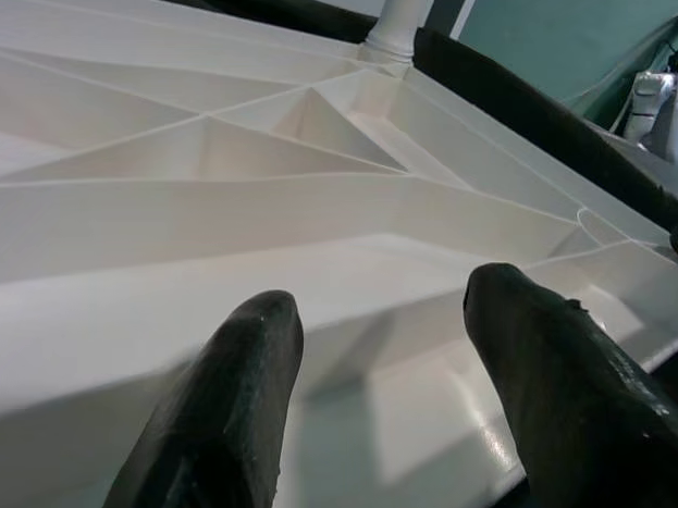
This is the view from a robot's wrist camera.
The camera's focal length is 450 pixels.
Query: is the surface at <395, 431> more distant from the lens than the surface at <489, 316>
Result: yes
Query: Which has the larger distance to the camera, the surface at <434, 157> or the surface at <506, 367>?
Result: surface at <434, 157>
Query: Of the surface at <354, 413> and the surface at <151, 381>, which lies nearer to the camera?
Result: surface at <151, 381>
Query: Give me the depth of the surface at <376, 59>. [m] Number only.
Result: 0.384
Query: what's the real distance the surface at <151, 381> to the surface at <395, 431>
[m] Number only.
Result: 0.080
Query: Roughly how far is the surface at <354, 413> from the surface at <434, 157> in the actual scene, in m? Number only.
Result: 0.249
